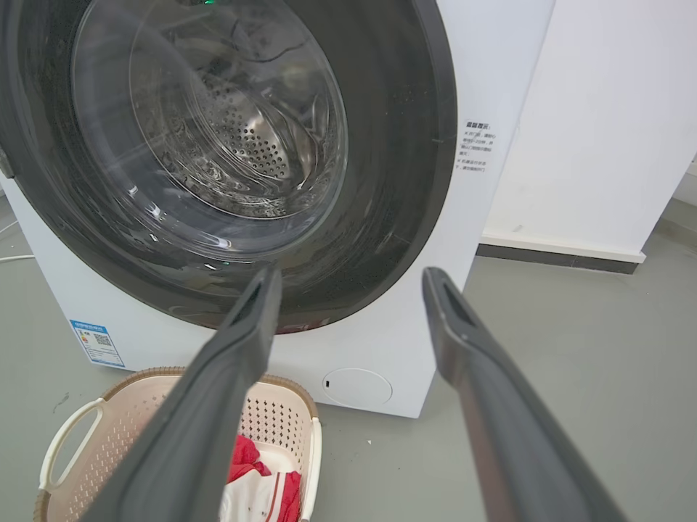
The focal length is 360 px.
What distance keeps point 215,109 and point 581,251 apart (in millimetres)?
1045

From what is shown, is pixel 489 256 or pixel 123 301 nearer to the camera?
pixel 123 301

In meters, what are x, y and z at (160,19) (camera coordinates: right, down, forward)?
(-0.184, -0.235, 0.337)

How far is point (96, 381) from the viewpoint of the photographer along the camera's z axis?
0.670 metres

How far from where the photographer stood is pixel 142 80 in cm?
38.2

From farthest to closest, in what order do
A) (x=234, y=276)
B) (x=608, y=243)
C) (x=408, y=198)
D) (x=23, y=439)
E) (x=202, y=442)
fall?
(x=608, y=243) → (x=23, y=439) → (x=234, y=276) → (x=408, y=198) → (x=202, y=442)

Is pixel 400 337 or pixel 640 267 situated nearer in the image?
pixel 400 337

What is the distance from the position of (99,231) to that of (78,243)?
0.114 feet

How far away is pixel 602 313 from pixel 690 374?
21.1 centimetres

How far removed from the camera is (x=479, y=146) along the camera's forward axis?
339mm

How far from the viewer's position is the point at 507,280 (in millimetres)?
997

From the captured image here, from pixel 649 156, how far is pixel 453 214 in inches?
32.09

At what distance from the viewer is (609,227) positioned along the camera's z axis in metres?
0.982

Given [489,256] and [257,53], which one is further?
[489,256]

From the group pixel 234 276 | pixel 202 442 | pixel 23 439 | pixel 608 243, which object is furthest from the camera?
pixel 608 243

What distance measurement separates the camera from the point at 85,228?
42.8 centimetres

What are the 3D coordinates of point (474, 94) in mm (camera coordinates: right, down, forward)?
(111, -148, 315)

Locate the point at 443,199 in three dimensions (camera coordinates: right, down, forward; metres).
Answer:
(0.086, -0.056, 0.324)

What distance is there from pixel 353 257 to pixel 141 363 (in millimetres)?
491

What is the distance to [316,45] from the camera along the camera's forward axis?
300mm

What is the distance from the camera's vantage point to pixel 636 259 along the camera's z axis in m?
1.017

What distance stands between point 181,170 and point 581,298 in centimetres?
98.7

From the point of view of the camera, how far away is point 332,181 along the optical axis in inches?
14.96
